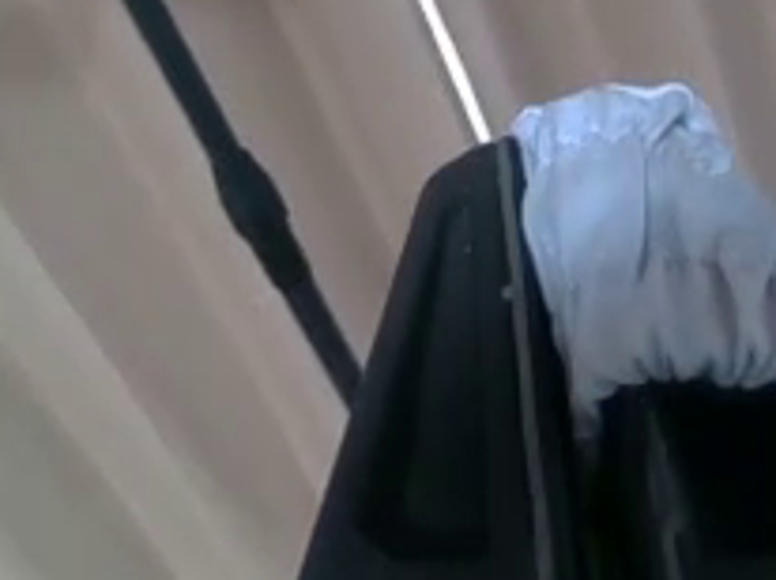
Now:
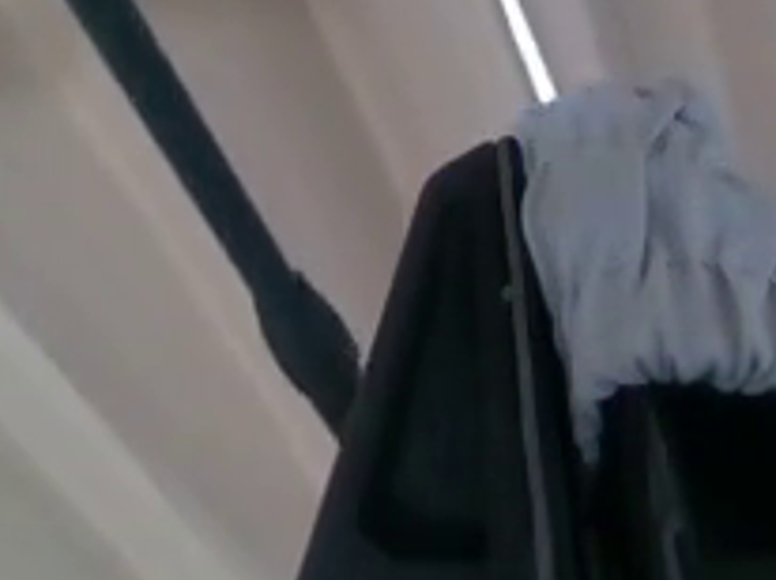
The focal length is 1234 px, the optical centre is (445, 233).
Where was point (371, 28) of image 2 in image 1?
[319, 16]
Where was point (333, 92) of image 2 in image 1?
[291, 68]
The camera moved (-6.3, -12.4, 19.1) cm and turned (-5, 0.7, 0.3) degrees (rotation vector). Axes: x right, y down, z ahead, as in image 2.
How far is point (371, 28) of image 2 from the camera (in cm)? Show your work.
In image 1: (319, 16)
Lens distortion: small
Without the rotation = (319, 16) rotated by (5, -0.7, -0.3) degrees = (300, -97)
Shift in y = -97 − 28 = -125 px
Pixels from centre = -97 − 233 = -330 px
Depth = (focal length × move down − pixels from centre × move ahead) ÷ shift = (1234 × (-12.4) − (-330) × 19.1) ÷ (-125) = (-15301.6 − (-6303)) ÷ (-125) = -8998.6 ÷ (-125) = 72.0 cm
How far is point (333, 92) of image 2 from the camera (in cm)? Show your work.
In image 1: (291, 68)
Lens distortion: small
Without the rotation = (291, 68) rotated by (5, -0.7, -0.3) degrees = (272, -43)
Shift in y = -43 − 92 = -135 px
Pixels from centre = -43 − 233 = -276 px
Depth = (focal length × move down − pixels from centre × move ahead) ÷ shift = (1234 × (-12.4) − (-276) × 19.1) ÷ (-135) = (-15301.6 − (-5271.6)) ÷ (-135) = -10030 ÷ (-135) = 74.3 cm
